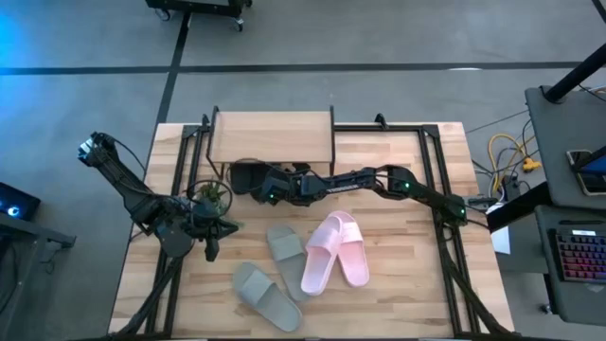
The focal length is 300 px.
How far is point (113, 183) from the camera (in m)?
0.710
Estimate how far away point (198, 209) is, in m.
0.763
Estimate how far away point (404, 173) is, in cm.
78.3
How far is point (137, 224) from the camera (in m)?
0.690
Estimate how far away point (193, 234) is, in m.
0.759
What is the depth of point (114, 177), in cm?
71.4
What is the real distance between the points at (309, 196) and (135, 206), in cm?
43.8
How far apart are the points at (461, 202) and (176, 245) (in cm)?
80.7
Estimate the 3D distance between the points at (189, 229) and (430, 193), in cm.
65.1
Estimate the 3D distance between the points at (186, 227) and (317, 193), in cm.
35.5
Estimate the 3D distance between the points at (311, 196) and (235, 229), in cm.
23.3
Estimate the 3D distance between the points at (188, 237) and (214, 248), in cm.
8.4
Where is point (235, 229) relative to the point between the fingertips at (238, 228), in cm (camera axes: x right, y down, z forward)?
-0.5, 0.0, -1.1
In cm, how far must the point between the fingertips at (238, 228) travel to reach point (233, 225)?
1.8
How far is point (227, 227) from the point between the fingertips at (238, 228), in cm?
3.7
